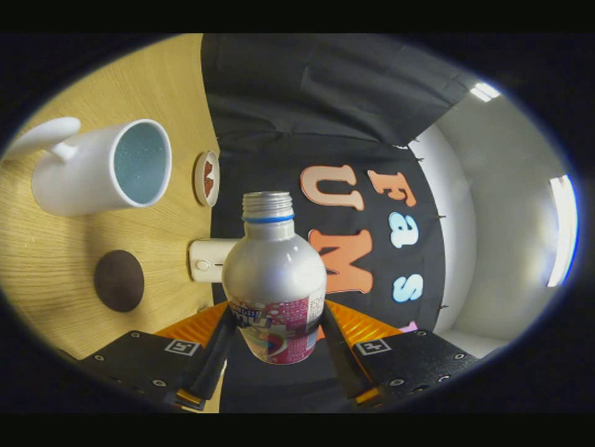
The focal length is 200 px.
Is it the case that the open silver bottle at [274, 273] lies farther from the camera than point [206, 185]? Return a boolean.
False
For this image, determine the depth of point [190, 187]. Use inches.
About 18.6 in
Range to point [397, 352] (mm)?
About 66 mm
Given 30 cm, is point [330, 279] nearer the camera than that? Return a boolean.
False
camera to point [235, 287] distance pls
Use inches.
About 4.1 in
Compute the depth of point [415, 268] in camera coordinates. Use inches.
About 34.9 in
